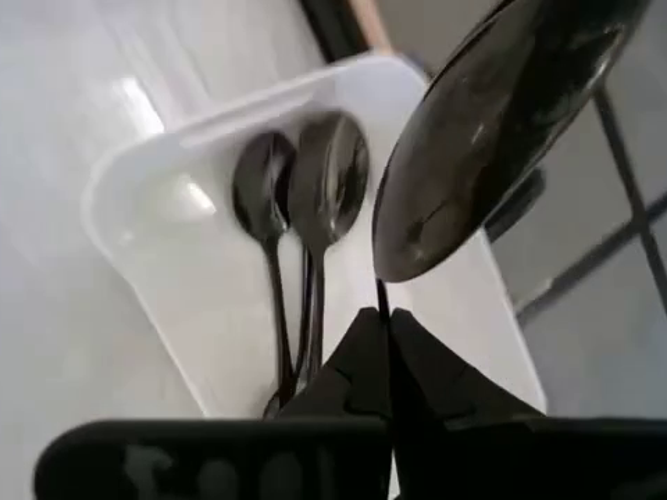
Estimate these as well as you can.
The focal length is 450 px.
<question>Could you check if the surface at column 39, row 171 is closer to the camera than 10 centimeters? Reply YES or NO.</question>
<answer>NO</answer>
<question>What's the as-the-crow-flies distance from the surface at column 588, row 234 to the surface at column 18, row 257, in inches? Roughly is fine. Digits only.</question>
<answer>62</answer>
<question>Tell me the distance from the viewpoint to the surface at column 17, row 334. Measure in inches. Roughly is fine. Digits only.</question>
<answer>8</answer>
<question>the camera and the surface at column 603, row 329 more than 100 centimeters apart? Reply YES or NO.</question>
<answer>YES</answer>
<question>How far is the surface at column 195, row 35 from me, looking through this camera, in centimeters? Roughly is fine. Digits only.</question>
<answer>22</answer>
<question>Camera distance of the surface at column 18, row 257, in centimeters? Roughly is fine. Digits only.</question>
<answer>20</answer>
